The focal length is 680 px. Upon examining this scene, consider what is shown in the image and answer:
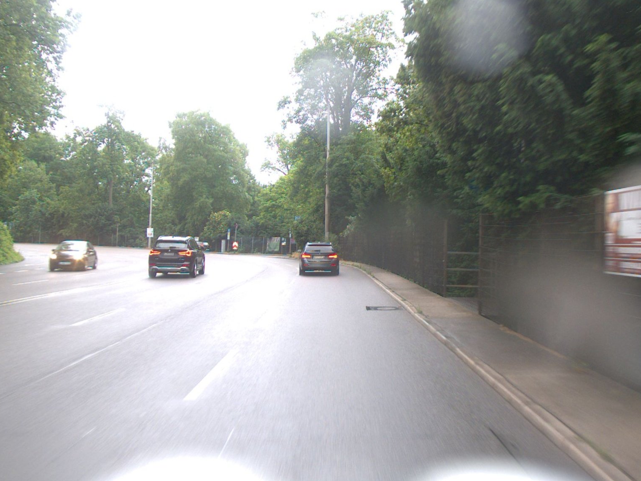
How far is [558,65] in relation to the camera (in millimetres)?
9154

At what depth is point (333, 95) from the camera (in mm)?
52914

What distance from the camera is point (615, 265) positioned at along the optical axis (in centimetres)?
710

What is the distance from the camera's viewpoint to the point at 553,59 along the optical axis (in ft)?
27.8

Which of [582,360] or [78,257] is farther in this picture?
[78,257]

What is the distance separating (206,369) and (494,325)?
5377 mm

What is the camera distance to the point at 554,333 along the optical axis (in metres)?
8.93

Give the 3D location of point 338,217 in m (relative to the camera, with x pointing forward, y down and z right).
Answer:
(55.91, -1.79, 1.43)

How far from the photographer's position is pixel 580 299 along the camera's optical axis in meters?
8.75

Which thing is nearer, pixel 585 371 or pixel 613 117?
pixel 585 371

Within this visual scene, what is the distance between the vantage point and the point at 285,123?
6217 cm

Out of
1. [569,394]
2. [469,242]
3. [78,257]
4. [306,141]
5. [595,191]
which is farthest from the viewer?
[306,141]

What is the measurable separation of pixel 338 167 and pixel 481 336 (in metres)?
42.2

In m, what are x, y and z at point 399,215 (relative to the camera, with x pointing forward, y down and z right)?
(32.35, -1.14, 3.80)

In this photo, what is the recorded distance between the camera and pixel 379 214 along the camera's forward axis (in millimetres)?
33520

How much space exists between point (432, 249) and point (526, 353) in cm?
1091

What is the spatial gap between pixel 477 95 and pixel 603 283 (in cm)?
295

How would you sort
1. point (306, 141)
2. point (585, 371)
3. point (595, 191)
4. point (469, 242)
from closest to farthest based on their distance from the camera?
point (585, 371)
point (595, 191)
point (469, 242)
point (306, 141)

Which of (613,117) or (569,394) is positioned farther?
(613,117)

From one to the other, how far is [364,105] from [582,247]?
45.3 m

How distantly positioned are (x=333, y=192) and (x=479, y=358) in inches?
1762

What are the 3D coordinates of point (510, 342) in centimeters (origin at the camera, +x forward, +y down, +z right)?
(949, 137, 267)

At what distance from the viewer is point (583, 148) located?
337 inches
